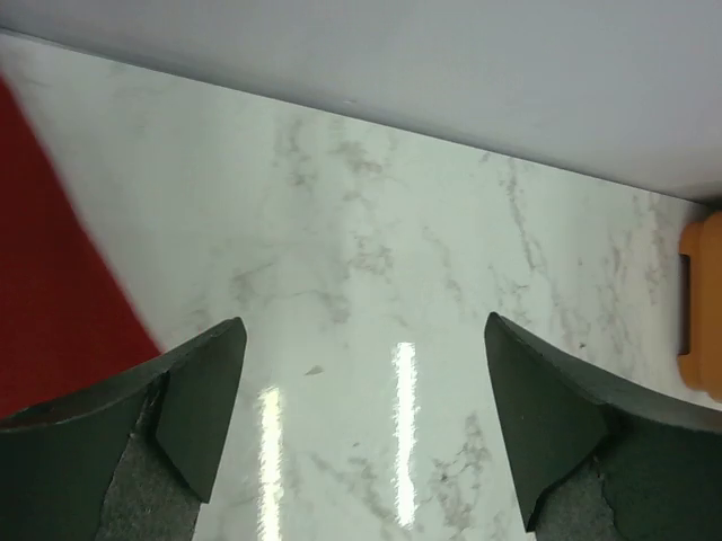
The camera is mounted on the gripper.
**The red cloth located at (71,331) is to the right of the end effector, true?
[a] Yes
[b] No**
b

